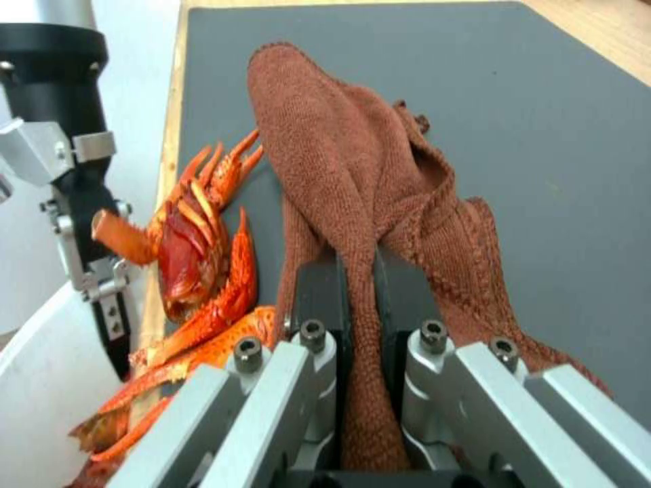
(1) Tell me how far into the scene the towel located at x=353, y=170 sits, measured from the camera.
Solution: I'd estimate 0.141 meters.
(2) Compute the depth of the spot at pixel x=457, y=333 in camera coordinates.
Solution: Maybe 0.131 meters.
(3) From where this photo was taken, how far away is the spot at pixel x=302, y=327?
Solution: Maybe 0.086 meters.
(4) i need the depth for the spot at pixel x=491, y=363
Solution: The depth is 0.072 meters.
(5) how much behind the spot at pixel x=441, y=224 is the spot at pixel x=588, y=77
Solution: 0.145 meters behind.
